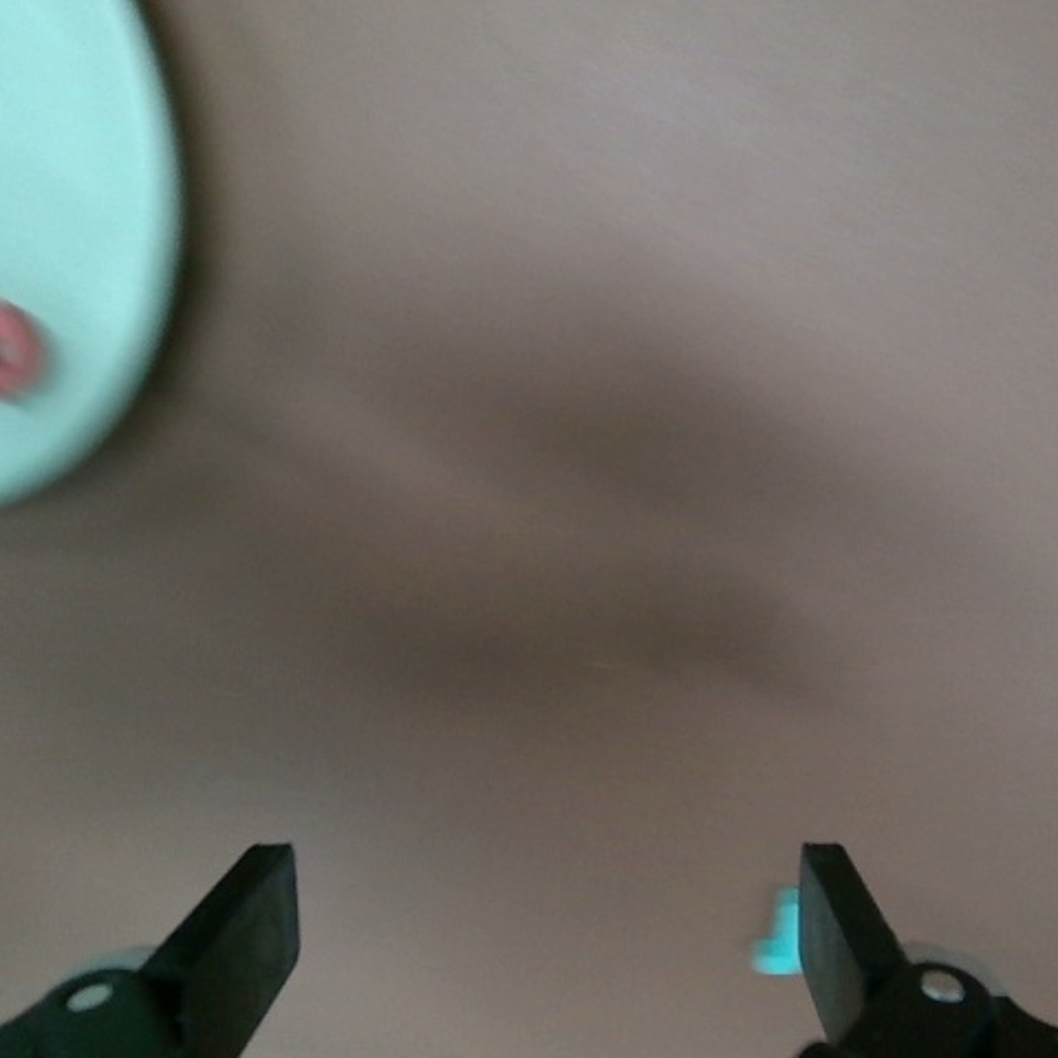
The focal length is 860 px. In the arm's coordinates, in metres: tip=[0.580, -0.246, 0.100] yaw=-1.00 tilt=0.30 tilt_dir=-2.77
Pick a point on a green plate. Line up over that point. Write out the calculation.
Green plate: at (23, 197)
Spot straight below the gripper: (590, 610)
Gap right in the image ~ -0.148 m
Gap up in the image ~ 0.123 m
Image right, in the arm's axes = (cos(yaw), sin(yaw)) = (cos(-1.00), sin(-1.00)) = (0.540, -0.841)
Image up, in the arm's axes = (-sin(yaw), cos(yaw)) = (0.841, 0.540)
Move = gap right * image right + gap up * image up = -0.148 * (0.540, -0.841) + 0.123 * (0.841, 0.540) = (0.024, 0.191) m
Goal = tip + move = (0.580, -0.246) + (0.024, 0.191) = (0.604, -0.055) m
Length of the move = sqrt(0.024**2 + 0.191**2) = 0.193 m
Lined up to begin with (within 0.02 m)? 0.193 >= 0.02, so no
